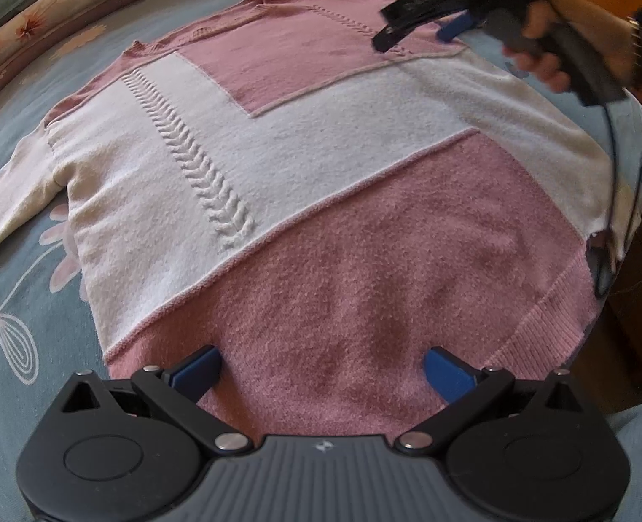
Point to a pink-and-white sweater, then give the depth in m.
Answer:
(310,168), 0.181 m

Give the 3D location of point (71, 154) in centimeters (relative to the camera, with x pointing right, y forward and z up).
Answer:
(-22.0, 19.9, 9.6)

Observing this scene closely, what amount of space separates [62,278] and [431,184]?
0.806ft

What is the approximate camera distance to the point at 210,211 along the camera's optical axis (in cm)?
16.8

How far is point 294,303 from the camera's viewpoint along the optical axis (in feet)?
0.47

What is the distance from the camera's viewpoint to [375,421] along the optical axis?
12.1 centimetres

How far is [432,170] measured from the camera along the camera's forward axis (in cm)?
18.2

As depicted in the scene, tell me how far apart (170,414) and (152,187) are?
0.519ft

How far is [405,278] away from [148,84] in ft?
0.98

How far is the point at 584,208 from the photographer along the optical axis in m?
0.17

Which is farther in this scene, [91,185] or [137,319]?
[91,185]

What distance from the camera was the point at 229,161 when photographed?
0.609ft

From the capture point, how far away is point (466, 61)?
0.26 m

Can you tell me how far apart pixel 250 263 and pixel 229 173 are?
0.06m

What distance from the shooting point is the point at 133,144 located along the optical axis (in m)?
0.20

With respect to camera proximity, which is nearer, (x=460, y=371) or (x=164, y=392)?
(x=164, y=392)

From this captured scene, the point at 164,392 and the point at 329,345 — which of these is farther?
the point at 329,345

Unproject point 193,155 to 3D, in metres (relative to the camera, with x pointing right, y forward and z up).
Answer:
(-0.086, 0.190, 0.071)
